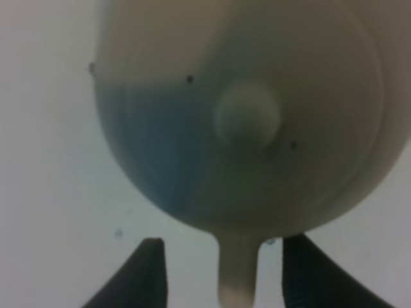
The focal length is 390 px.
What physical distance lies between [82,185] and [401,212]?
133mm

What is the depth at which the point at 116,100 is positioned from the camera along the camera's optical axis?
0.15m

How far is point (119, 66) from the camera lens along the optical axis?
0.484 feet

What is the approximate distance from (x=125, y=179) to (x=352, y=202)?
0.310 ft

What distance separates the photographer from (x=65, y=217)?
0.18m

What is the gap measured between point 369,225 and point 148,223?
0.09 meters

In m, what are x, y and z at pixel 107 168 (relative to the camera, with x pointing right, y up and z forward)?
(-0.041, -0.005, 0.166)

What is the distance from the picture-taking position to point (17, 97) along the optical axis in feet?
0.53

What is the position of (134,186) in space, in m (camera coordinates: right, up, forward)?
(-0.030, -0.013, 0.167)

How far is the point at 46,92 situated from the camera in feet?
0.52

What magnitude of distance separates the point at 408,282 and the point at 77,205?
0.15 meters

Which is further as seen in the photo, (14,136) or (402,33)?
(14,136)

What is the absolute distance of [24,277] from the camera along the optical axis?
0.628ft

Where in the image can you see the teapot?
(250, 116)

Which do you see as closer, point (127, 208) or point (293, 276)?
point (293, 276)

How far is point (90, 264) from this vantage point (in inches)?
7.22

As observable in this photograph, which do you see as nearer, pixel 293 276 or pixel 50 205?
pixel 293 276

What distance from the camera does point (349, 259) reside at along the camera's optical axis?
0.543ft
